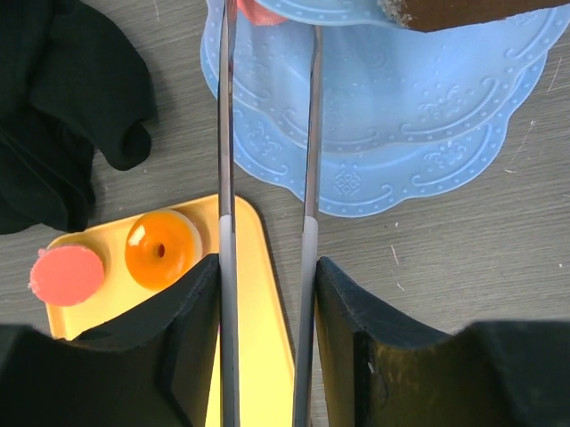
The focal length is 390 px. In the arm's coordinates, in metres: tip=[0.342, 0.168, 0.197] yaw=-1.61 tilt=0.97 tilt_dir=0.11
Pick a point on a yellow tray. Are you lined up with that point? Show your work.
Yellow tray: pixel (266, 365)
Where the gripper would land if lowered straight down: (316, 255)
Error right in the picture ≈ -0.043 m
Error up in the picture ≈ -0.094 m
Picture right, in the arm's axes = (cos(yaw), sin(yaw)) = (cos(-1.61), sin(-1.61)) = (-0.039, -0.999)
Picture up, in the arm's axes = (-sin(yaw), cos(yaw)) = (0.999, -0.039)
Move = error right × picture right + error up × picture up = -0.043 × (-0.039, -0.999) + (-0.094) × (0.999, -0.039) = (-0.092, 0.047) m
Goal = tip + move = (0.342, 0.168) + (-0.092, 0.047) = (0.250, 0.215) m
Distance to move = √((-0.092)² + 0.047²) = 0.103 m
Lined up (within 0.02 m)? 0.103 ≥ 0.02, so no
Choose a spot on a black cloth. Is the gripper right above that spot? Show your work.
Black cloth: pixel (28, 91)
Where the gripper would land if lowered straight down: (316, 255)
Error right in the picture ≈ -0.226 m
Error up in the picture ≈ 0.135 m
Picture right, in the arm's axes = (cos(yaw), sin(yaw)) = (cos(-1.61), sin(-1.61)) = (-0.039, -0.999)
Picture up, in the arm's axes = (-sin(yaw), cos(yaw)) = (0.999, -0.039)
Move = error right × picture right + error up × picture up = -0.226 × (-0.039, -0.999) + 0.135 × (0.999, -0.039) = (0.144, 0.221) m
Goal = tip + move = (0.342, 0.168) + (0.144, 0.221) = (0.486, 0.389) m
Distance to move = √(0.144² + 0.221²) = 0.264 m
Lined up (within 0.02 m)? 0.264 ≥ 0.02, so no
